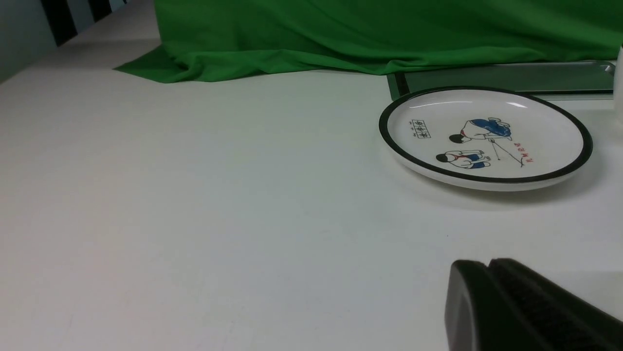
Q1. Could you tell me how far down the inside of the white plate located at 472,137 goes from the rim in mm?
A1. About 17 mm

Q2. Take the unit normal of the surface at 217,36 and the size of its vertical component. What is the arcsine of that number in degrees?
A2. About 7 degrees

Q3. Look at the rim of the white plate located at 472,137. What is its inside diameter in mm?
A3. About 176 mm

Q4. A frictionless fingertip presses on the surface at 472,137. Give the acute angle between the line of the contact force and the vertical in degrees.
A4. About 1 degree

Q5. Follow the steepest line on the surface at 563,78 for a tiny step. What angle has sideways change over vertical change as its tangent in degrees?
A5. About 90 degrees

